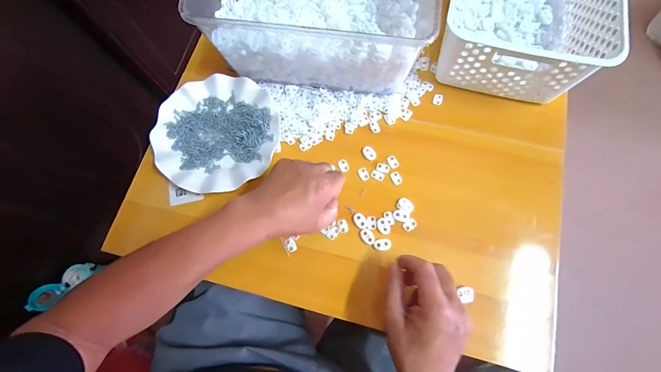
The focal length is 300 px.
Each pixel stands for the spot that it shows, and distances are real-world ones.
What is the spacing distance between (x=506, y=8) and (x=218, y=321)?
2.132 ft

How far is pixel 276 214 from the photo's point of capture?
33.2 centimetres

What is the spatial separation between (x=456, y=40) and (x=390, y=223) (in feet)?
0.823

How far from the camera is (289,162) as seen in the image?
0.358 m

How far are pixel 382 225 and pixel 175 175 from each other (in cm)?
29.9

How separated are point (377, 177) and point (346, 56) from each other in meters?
0.169

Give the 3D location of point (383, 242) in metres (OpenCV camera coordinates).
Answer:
(0.071, 0.076, 0.404)

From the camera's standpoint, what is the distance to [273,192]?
0.336 m

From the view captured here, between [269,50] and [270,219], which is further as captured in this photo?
[269,50]

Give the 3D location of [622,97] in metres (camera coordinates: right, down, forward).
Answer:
(1.153, -0.352, 1.192)

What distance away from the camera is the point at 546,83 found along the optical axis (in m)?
0.402

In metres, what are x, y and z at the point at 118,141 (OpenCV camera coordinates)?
(-0.561, -0.119, 0.800)

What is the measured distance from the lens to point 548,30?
451mm

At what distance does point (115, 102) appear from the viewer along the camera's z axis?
768 mm

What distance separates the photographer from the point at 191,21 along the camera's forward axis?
0.361 meters

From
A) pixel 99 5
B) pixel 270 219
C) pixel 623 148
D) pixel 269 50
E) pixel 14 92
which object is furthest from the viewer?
pixel 623 148

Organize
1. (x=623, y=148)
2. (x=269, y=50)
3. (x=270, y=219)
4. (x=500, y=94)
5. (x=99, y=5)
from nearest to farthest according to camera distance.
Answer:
1. (x=270, y=219)
2. (x=269, y=50)
3. (x=500, y=94)
4. (x=99, y=5)
5. (x=623, y=148)

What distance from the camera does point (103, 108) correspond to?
2.459 ft

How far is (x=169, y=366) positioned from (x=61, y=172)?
0.569 meters

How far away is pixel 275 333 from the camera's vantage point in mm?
486

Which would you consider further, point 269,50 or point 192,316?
point 192,316

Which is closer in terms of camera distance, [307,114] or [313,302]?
[313,302]

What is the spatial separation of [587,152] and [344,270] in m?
1.493
